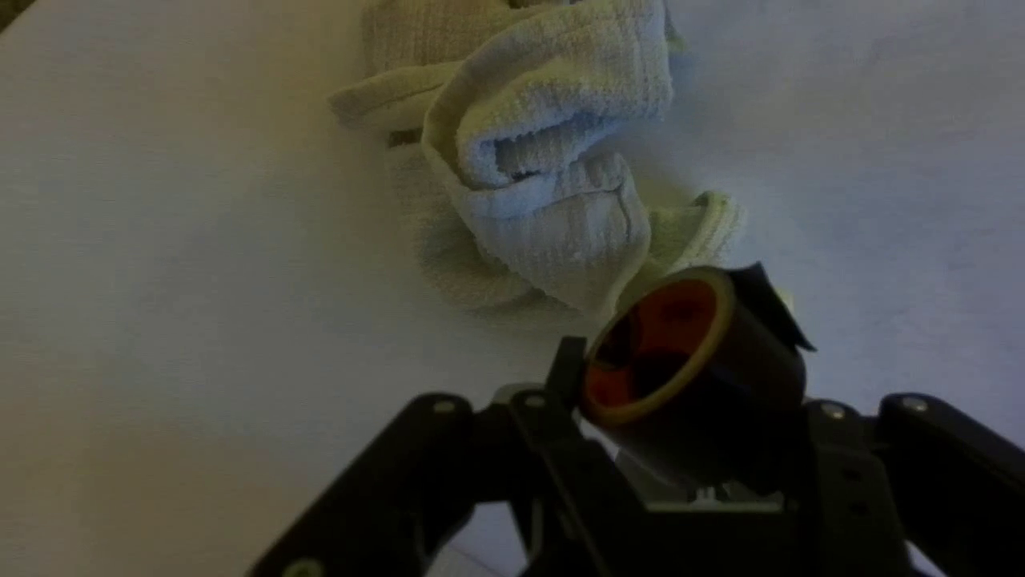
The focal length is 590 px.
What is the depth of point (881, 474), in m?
0.094
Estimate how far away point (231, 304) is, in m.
0.357
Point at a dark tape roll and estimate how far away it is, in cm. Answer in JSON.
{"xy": [695, 365], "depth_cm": 12.8}
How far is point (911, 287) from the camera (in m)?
0.273
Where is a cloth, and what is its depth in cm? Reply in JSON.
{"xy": [524, 215], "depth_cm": 24.4}
